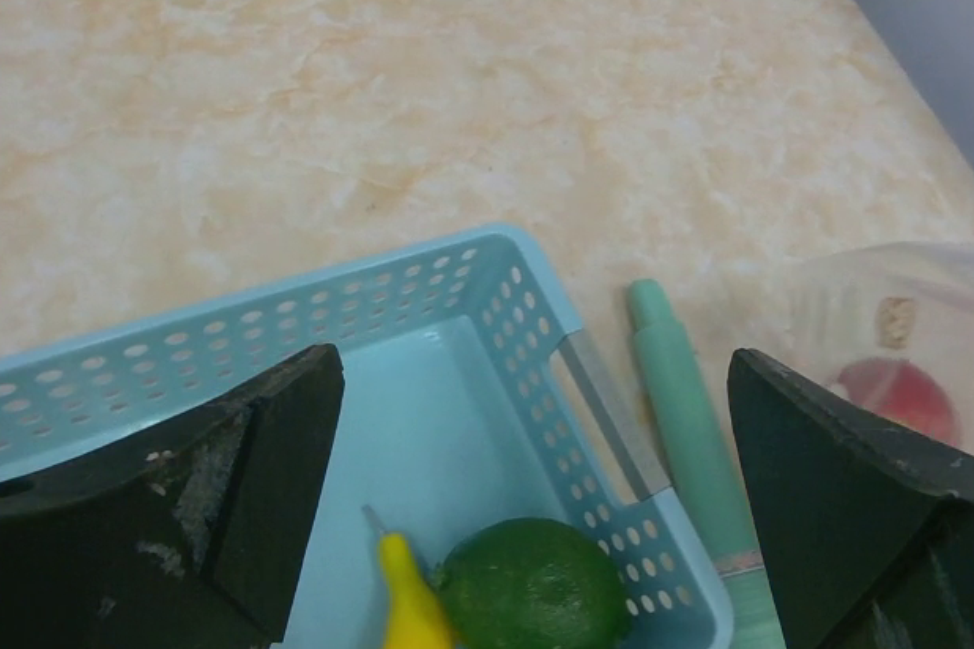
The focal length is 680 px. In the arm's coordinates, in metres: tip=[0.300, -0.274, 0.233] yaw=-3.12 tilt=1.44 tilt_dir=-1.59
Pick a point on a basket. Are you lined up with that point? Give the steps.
Basket: at (446, 317)
Going straight down, the gripper lands at: (397, 542)
Gap right in the picture ≈ 0.017 m
Gap up in the picture ≈ 0.124 m
Picture right, in the arm's axes = (cos(yaw), sin(yaw)) = (cos(-3.12), sin(-3.12)) = (-1.000, -0.022)
Picture up, in the arm's axes = (-sin(yaw), cos(yaw)) = (0.022, -1.000)
Move = gap right * picture right + gap up * picture up = 0.017 * (-1.000, -0.022) + 0.124 * (0.022, -1.000) = (-0.014, -0.124) m
Target = tip + move = (0.300, -0.274) + (-0.014, -0.124) = (0.286, -0.398) m
Length of the move = sqrt((-0.014)^2 + (-0.124)^2) = 0.125 m
Lined up (within 0.02 m)? 0.125 >= 0.02, so no
